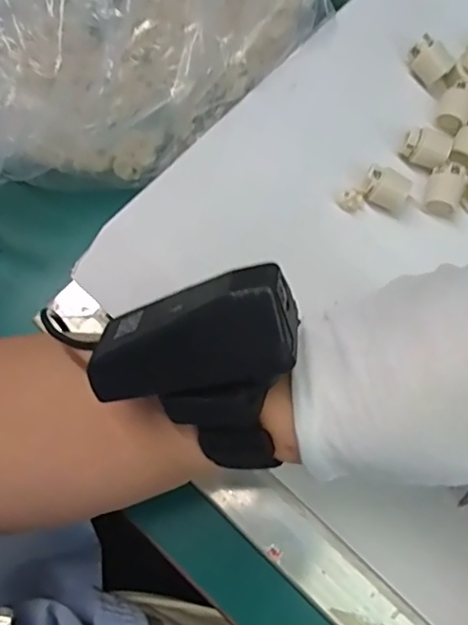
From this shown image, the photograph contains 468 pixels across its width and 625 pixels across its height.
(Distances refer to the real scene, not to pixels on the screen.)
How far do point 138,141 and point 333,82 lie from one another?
5.00 inches

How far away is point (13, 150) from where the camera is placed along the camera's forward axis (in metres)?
0.299

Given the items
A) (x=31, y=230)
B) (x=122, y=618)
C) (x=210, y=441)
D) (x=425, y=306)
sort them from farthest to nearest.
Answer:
(x=31, y=230) → (x=122, y=618) → (x=210, y=441) → (x=425, y=306)

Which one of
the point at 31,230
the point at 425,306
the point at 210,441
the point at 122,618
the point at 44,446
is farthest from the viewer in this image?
the point at 31,230

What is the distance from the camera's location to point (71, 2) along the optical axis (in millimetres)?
281

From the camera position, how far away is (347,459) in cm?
18.6

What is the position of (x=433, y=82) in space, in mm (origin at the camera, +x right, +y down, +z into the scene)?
(126, -145, 348)

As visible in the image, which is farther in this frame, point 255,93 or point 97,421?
point 255,93

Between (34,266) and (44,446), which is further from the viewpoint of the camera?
(34,266)

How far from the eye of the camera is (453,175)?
0.324m

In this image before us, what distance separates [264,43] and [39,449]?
27.2cm

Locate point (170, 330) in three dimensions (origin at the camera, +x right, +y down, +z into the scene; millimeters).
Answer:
(-20, 6, 173)

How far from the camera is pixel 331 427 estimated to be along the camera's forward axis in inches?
7.11

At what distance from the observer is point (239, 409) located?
18.3cm

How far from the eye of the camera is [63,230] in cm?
36.4

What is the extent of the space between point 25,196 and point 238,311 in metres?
0.220

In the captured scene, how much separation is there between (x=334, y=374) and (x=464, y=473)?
5.3 cm

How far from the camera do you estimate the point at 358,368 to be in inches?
7.20

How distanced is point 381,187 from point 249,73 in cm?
11.2

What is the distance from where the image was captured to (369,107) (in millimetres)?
353

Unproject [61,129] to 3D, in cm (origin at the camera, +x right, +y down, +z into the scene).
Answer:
(-9.5, -10.1, 30.8)

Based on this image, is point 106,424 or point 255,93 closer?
point 106,424

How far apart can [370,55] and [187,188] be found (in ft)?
0.494
